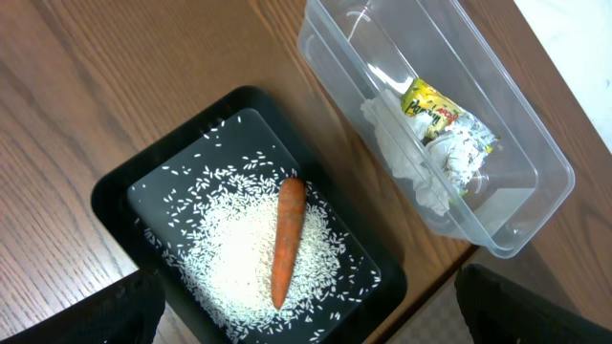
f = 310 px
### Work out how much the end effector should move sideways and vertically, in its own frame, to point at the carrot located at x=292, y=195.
Go 15 millimeters to the left and 85 millimeters down.

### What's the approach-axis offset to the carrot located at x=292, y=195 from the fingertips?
It's 198 millimeters.

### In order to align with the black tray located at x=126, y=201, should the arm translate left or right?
Left!

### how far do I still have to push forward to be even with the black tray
I'd say 184 millimeters.

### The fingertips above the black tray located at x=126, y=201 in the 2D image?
No.

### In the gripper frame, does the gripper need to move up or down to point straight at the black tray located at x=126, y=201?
Move down.

